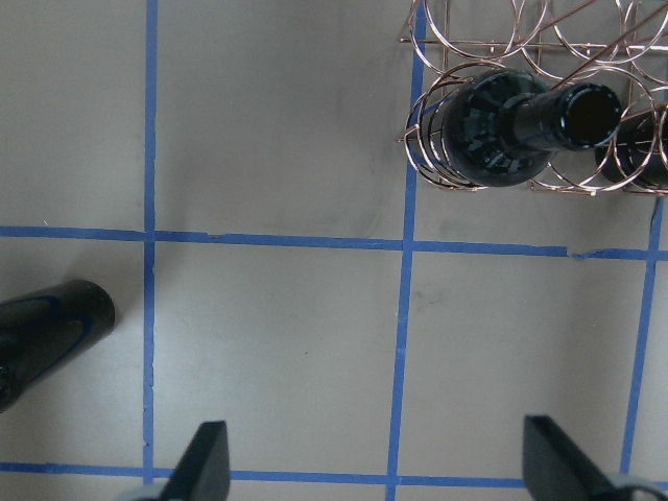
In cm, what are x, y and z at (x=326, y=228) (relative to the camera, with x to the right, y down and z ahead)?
(-1.3, -1.8, 45.7)

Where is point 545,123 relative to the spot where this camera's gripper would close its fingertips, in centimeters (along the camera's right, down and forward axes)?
(7.9, -11.4, 5.2)

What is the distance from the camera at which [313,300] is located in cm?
46.5

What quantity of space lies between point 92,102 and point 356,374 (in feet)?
1.165

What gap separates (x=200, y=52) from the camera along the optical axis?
1.431 feet

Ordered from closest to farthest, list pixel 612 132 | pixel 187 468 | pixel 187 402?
pixel 187 468
pixel 612 132
pixel 187 402

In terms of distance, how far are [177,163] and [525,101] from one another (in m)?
0.318

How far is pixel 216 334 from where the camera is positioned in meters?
0.467

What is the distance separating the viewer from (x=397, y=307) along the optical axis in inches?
18.37

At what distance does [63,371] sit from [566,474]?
1.589 ft

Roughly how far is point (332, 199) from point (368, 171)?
43mm

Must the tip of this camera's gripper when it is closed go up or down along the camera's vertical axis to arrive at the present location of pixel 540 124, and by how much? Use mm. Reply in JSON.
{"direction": "up", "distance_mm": 115}

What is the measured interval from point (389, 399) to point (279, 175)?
0.243 meters

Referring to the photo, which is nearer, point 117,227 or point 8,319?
point 8,319

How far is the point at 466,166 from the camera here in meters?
0.297

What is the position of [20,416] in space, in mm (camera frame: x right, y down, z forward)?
(-317, 168, 475)

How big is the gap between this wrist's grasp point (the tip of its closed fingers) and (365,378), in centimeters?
32.3

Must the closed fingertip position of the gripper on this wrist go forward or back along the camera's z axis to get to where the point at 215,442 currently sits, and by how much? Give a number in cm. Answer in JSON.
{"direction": "back", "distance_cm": 2.9}

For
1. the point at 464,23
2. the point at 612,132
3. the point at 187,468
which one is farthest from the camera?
the point at 464,23

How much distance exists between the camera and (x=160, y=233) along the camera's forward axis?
455 millimetres

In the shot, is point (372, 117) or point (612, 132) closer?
point (612, 132)

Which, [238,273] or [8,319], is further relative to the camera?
[238,273]

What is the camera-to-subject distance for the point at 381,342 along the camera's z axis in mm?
471

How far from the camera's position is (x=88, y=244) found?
0.456m

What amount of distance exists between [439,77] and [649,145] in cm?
17.5

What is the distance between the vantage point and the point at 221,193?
1.481 ft

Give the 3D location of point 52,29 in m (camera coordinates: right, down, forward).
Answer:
(-0.259, -0.196, 0.432)
